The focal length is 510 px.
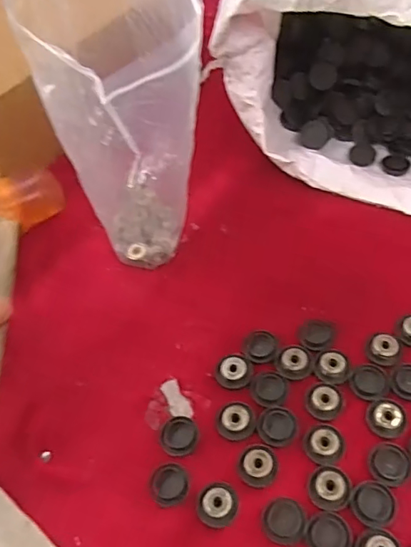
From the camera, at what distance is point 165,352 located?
0.485m

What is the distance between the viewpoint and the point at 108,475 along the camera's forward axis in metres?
0.420

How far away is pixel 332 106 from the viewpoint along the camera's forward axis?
629 millimetres

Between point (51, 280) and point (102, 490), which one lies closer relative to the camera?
point (102, 490)

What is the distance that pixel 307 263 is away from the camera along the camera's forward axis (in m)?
0.541

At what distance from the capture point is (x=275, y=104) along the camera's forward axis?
0.641 m

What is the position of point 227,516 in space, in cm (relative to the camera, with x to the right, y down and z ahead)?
(1.7, 18.6, 39.0)

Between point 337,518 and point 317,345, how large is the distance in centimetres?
14.7

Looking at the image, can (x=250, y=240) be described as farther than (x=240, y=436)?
Yes

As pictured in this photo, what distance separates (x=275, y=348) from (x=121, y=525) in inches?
7.64

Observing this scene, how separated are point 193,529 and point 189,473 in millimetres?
41

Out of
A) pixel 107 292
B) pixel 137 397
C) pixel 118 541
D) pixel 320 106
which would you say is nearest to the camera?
pixel 118 541

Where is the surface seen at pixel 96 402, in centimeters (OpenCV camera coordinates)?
(-9.6, 11.5, 45.6)

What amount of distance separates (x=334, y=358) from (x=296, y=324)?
0.179 ft

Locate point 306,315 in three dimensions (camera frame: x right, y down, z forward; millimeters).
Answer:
(99, 41, 499)

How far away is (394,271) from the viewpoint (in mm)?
513

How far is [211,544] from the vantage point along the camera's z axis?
38.2 centimetres

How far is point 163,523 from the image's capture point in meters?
0.394

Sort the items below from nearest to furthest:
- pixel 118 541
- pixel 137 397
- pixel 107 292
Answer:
pixel 118 541 → pixel 137 397 → pixel 107 292

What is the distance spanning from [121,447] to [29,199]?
10.86 inches

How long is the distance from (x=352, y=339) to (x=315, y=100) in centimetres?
32.2

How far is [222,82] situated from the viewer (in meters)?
0.586

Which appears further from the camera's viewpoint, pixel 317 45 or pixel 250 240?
pixel 317 45
